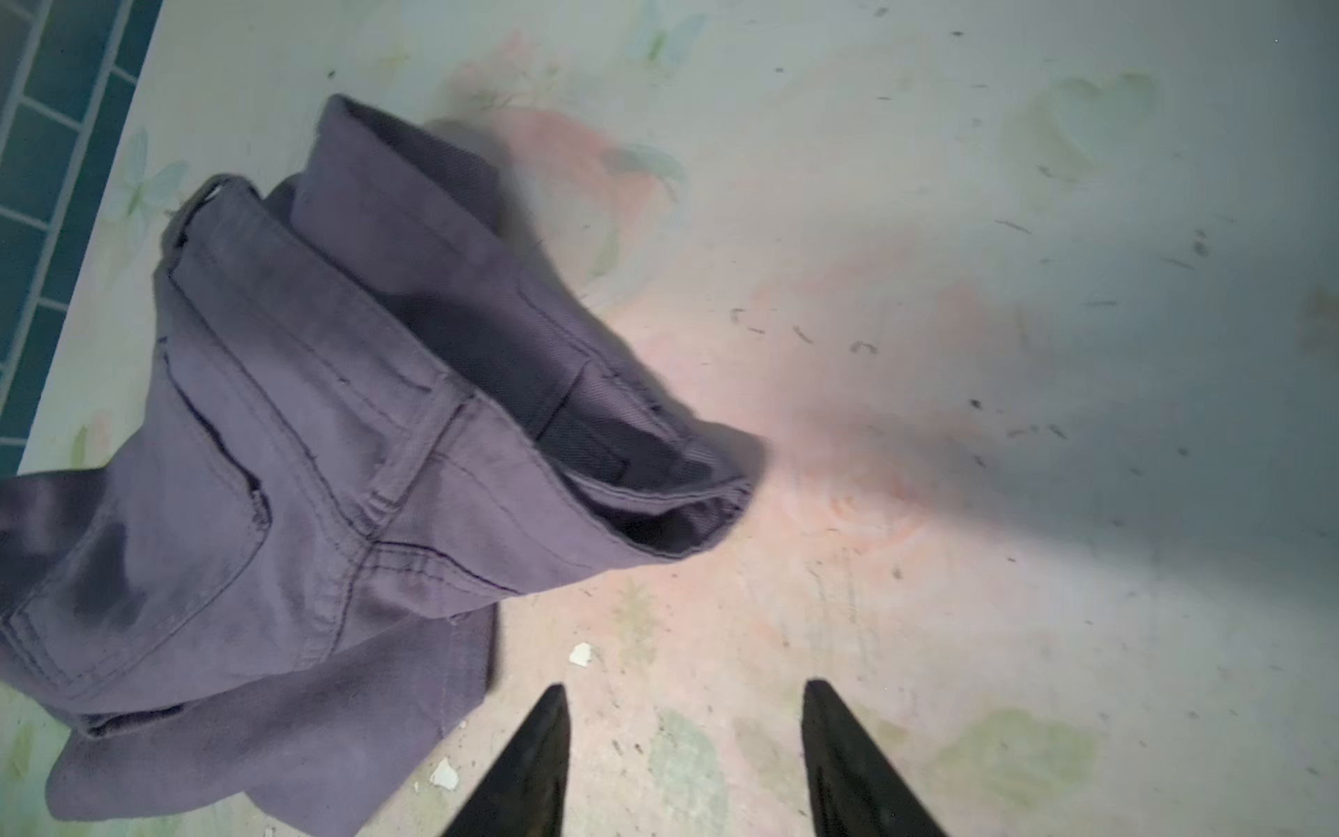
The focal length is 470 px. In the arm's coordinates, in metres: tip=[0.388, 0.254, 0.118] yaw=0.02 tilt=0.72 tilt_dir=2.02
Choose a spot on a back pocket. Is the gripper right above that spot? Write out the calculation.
Back pocket: pixel (167, 522)
Where the gripper would land: (762, 611)
Error right in the picture: about -0.264 m
Error up in the picture: about 0.031 m
Picture right, in the arm's axes = (cos(yaw), sin(yaw)) = (cos(0.02), sin(0.02)) = (1.000, 0.020)
Picture up, in the arm's axes = (-sin(yaw), cos(yaw)) = (-0.020, 1.000)
Move = error right * picture right + error up * picture up = -0.264 * (1.000, 0.020) + 0.031 * (-0.020, 1.000) = (-0.265, 0.026) m
Target = tip + move = (0.388, 0.254) + (-0.265, 0.026) = (0.123, 0.280) m
Distance to move = sqrt((-0.265)^2 + 0.026^2) = 0.266 m
Lined up (within 0.02 m)? 0.266 >= 0.02, so no
